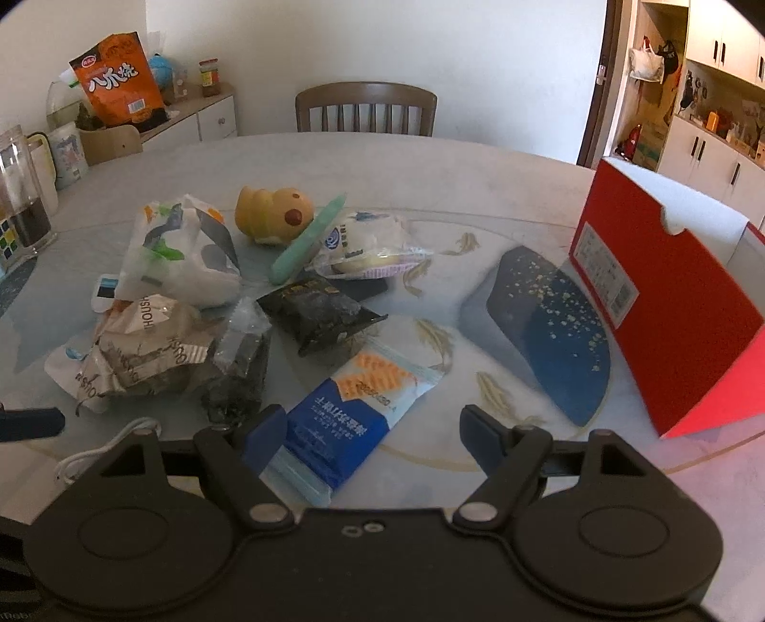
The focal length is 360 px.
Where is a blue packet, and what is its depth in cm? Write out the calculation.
Position in the image: (349, 413)
Edges: (318, 386), (380, 441)
Apparent size = sqrt((380 - 318)**2 + (441 - 386)**2) = 83 px
Actual size ~ 4.2 cm
Depth = focal length * actual size / apparent size = 360 * 4.2 / 83 = 18.2 cm
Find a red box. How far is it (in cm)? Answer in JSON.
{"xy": [654, 245], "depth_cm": 18.5}
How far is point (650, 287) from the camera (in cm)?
19.2
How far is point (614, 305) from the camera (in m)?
0.237
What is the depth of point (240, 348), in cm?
16.1
